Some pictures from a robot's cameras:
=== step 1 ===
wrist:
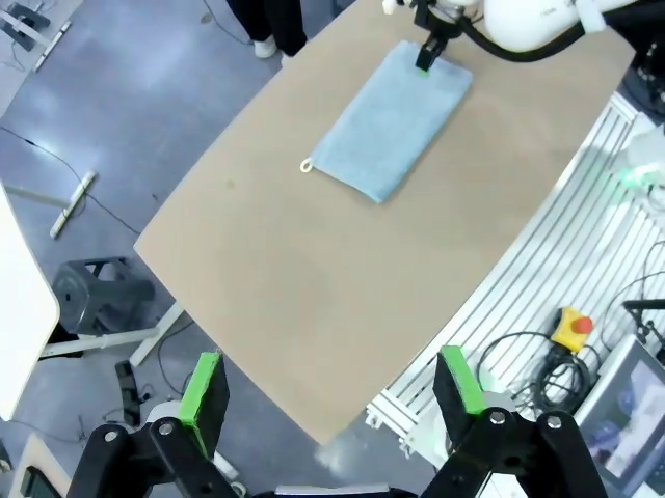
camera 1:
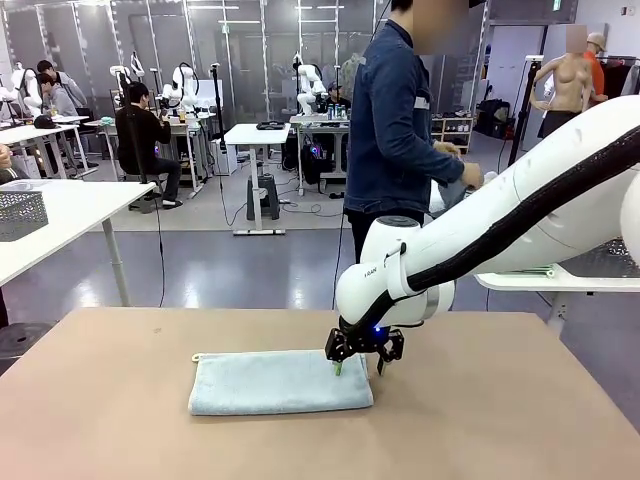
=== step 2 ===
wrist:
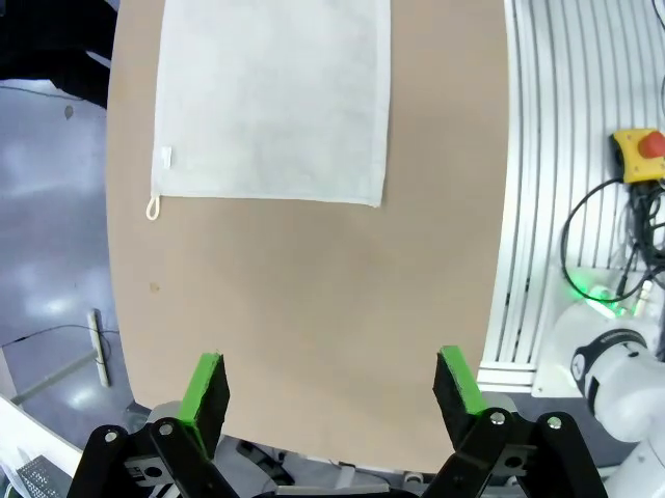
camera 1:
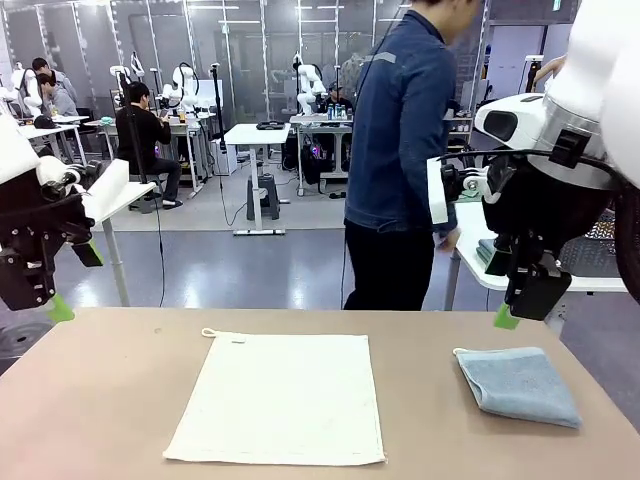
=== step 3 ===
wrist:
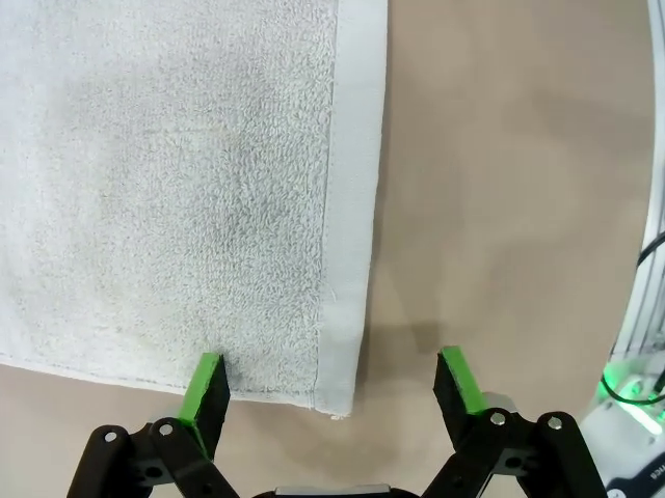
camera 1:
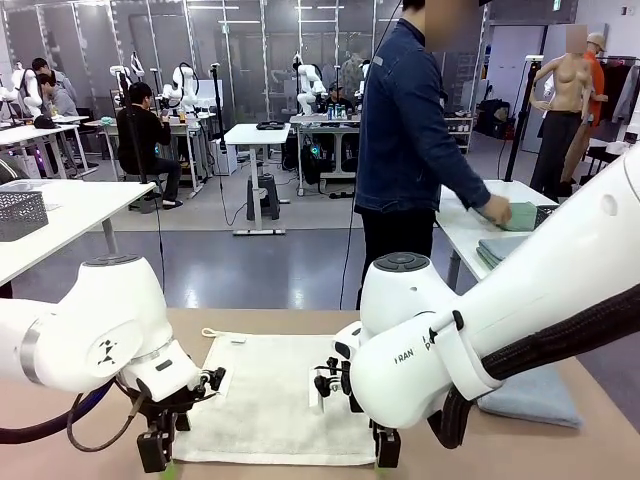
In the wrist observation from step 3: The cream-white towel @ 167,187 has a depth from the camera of 5.1 in.
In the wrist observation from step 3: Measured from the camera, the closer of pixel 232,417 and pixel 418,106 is pixel 418,106.
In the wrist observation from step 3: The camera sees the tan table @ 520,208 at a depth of 5.4 in.
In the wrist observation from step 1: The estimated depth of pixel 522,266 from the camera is 30.6 in.
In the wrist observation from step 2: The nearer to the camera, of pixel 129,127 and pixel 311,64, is pixel 311,64.
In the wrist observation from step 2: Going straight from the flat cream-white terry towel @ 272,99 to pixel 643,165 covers 21.3 in.
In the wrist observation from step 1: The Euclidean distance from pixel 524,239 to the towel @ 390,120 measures 15.8 in.
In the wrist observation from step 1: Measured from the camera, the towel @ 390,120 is 27.9 in away.
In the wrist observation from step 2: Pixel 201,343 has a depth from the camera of 22.1 in.
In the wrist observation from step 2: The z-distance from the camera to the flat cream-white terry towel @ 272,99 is 17.8 in.
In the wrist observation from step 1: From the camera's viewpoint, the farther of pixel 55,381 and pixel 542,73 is pixel 55,381.
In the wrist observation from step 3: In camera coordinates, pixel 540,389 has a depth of 6.5 in.
